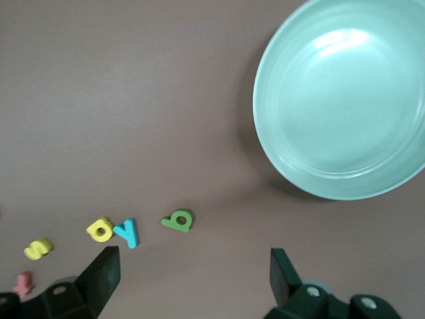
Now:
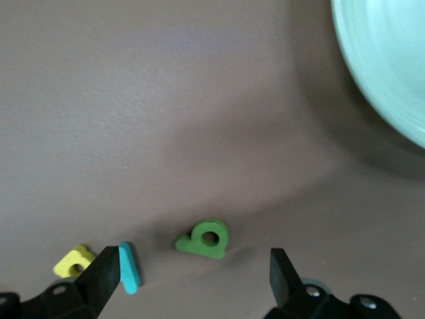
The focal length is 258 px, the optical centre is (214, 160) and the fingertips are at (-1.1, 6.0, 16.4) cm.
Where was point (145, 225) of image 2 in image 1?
[143, 207]
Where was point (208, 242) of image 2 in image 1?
[180, 222]
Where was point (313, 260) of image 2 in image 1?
[240, 238]
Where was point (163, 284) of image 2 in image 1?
[151, 244]
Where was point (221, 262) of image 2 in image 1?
[186, 235]
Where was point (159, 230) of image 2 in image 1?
[151, 211]
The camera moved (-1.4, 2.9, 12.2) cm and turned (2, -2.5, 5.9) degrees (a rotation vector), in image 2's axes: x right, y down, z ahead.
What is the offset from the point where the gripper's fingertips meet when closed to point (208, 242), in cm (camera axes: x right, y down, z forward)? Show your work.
Match in image 1: (180, 222)
Lens distortion: small
With the camera's turn undone = (180, 222) rotated by (-2, 2.5, -5.9) degrees = (198, 234)
Shift in x = 198 - 208 = -10 px
Pixels from centre = 198 - 214 = -16 px
Depth = (focal length * move right - pixels from centre * move ahead) / shift = (258 * (-1.4) - (-16) * 12.2) / (-10) = (-361.2 - (-195.2)) / (-10) = -166 / (-10) = 16.6 cm
Right of the camera = (x - centre x) * depth / focal length = (208 - 214) * 16.6 / 258 = -0.4 cm
Down from the camera = (y - centre y) * depth / focal length = (242 - 160) * 16.6 / 258 = 5.3 cm
From the fingertips = (right, down, depth) - fingertips = (-0.4, 5.3, 16.6) - (-1.1, 6.0, 16.4) = (0.7, -0.7, 0.2) cm
If I closed now, would that point be between the fingertips? yes
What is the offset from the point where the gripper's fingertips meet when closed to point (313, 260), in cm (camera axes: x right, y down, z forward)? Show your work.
Match in image 1: (240, 238)
Lens distortion: small
With the camera's turn undone = (240, 238) rotated by (-2, 2.5, -5.9) degrees = (260, 245)
Shift in x = 260 - 313 = -53 px
Pixels from centre = 260 - 214 = 46 px
Depth = (focal length * move right - pixels from centre * move ahead) / shift = (258 * (-1.4) - 46 * 12.2) / (-53) = (-361.2 - 561.2) / (-53) = -922.4 / (-53) = 17.4 cm
Right of the camera = (x - centre x) * depth / focal length = (313 - 214) * 17.4 / 258 = 6.7 cm
Down from the camera = (y - centre y) * depth / focal length = (260 - 160) * 17.4 / 258 = 6.7 cm
From the fingertips = (right, down, depth) - fingertips = (6.7, 6.7, 17.4) - (-1.1, 6.0, 16.4) = (7.8, 0.7, 1.0) cm
If I closed now, would that point be between the fingertips? no
